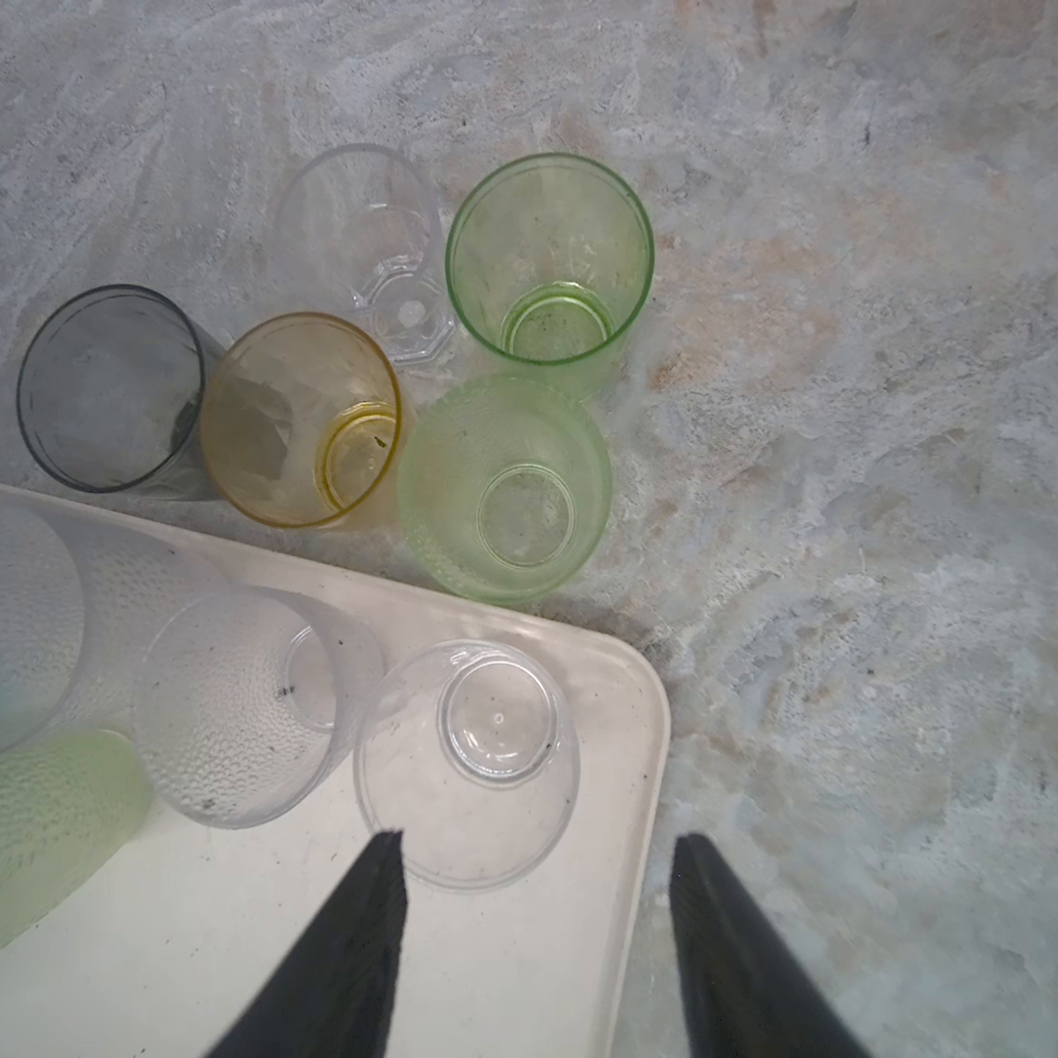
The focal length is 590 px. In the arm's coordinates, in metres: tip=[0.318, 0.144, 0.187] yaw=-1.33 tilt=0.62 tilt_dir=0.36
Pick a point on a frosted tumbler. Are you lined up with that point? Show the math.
Frosted tumbler: at (263, 666)
Spot straight below the gripper: (566, 710)
Error right in the image: about -0.096 m
Error up in the image: about 0.023 m
Image right, in the arm's axes = (cos(yaw), sin(yaw)) = (cos(-1.33), sin(-1.33)) = (0.238, -0.971)
Image up, in the arm's axes = (-sin(yaw), cos(yaw)) = (0.971, 0.238)
Move = error right * image right + error up * image up = -0.096 * (0.238, -0.971) + 0.023 * (0.971, 0.238) = (-0.001, 0.099) m
New position = tip + move = (0.318, 0.144) + (-0.001, 0.099) = (0.317, 0.243) m
Distance to move = sqrt((-0.001)^2 + 0.099^2) = 0.099 m
Lined up (within 0.02 m)? 0.099 >= 0.02, so no
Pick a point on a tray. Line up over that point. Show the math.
Tray: at (145, 964)
Spot straight below the gripper: (566, 710)
Error right in the image: about -0.191 m
Error up in the image: about -0.108 m
Image right, in the arm's axes = (cos(yaw), sin(yaw)) = (cos(-1.33), sin(-1.33)) = (0.238, -0.971)
Image up, in the arm's axes = (-sin(yaw), cos(yaw)) = (0.971, 0.238)
Move = error right * image right + error up * image up = -0.191 * (0.238, -0.971) + (-0.108) * (0.971, 0.238) = (-0.150, 0.160) m
New position = tip + move = (0.318, 0.144) + (-0.150, 0.160) = (0.168, 0.304) m
Distance to move = sqrt((-0.150)^2 + 0.160^2) = 0.219 m
Already lined up (within 0.02 m)? 0.219 >= 0.02, so no
